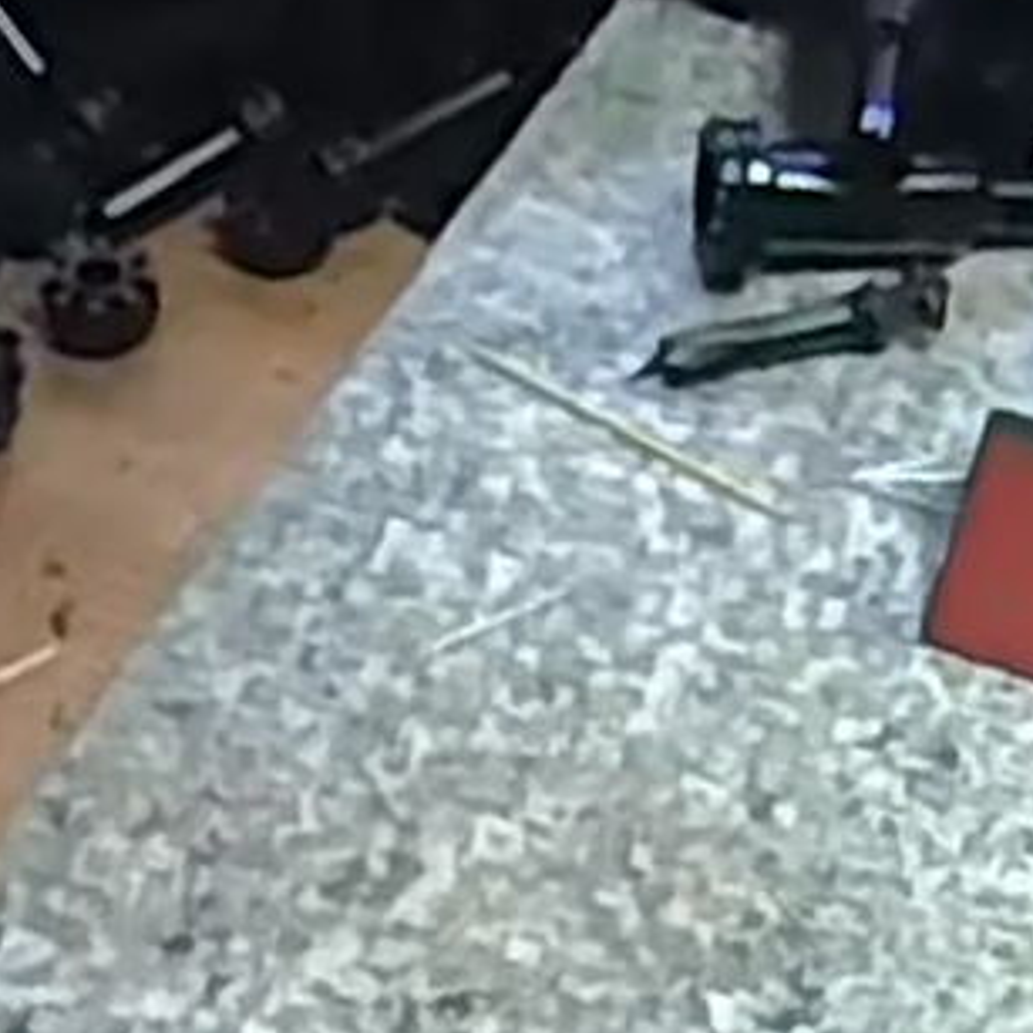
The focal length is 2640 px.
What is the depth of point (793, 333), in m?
0.416
